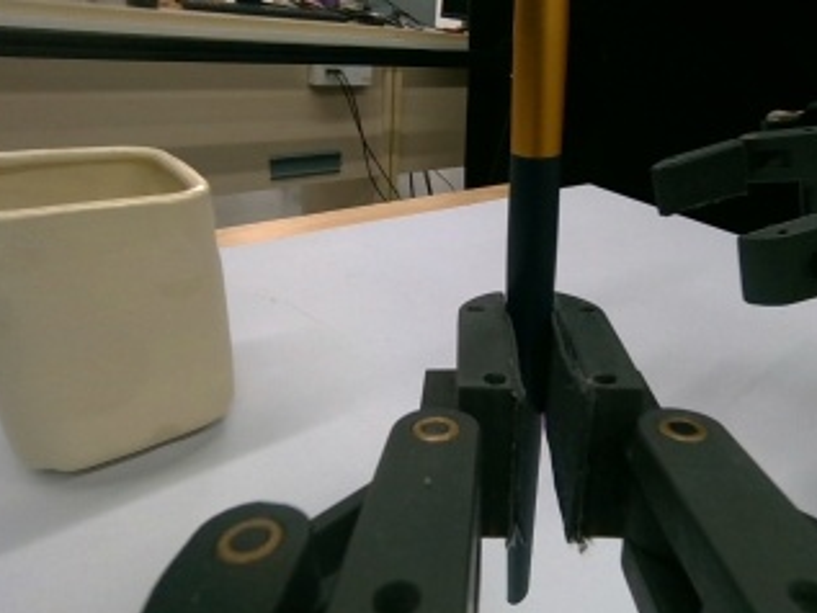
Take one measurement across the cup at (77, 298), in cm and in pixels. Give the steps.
Actual size ≈ 12.7 cm
Opposite edges: (59, 150), (98, 462)
Size in pixels = √((98 − 59)² + (462 − 150)²) = 314 px
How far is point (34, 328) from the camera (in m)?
0.181
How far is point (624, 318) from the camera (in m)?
0.380
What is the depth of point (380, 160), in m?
1.709
